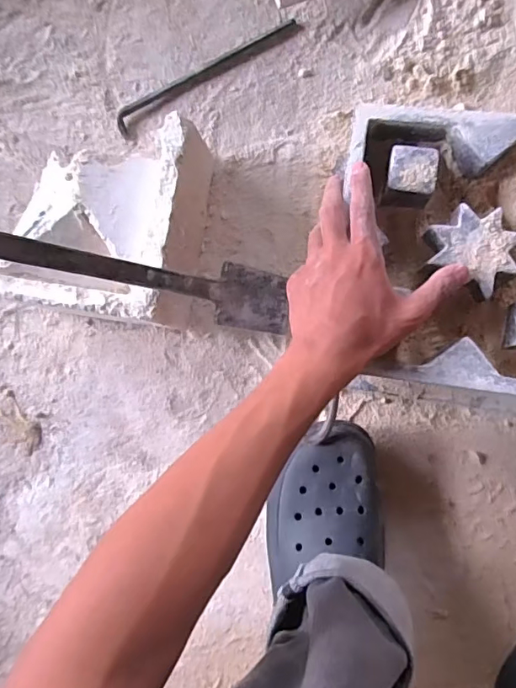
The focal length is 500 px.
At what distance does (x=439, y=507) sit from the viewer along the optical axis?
0.521 m

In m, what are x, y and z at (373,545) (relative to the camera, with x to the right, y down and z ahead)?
(0.106, 0.185, 0.456)

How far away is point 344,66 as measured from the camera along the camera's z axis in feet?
1.824

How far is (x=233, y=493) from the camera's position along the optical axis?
285mm

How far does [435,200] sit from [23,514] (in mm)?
562

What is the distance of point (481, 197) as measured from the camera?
0.446 metres

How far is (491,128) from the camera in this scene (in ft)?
1.326

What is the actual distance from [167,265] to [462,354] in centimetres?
27.4

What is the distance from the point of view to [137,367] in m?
0.565

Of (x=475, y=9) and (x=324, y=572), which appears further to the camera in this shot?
(x=475, y=9)

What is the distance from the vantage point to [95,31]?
594mm

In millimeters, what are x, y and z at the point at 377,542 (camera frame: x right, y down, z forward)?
(112, 187, 465)

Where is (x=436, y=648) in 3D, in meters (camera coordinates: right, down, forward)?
(0.185, 0.315, 0.512)

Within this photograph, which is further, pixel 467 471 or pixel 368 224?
pixel 467 471

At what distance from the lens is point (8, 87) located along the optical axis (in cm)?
61.6

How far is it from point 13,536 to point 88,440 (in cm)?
14.6

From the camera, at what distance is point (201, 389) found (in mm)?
558

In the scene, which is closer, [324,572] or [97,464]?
[324,572]

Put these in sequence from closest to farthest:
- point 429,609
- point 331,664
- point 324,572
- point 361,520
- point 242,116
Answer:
1. point 331,664
2. point 324,572
3. point 361,520
4. point 429,609
5. point 242,116

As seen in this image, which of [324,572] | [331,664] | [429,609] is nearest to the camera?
[331,664]

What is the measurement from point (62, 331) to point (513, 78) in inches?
22.53

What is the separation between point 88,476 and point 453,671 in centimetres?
43.9

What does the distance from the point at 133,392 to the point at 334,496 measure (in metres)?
0.250
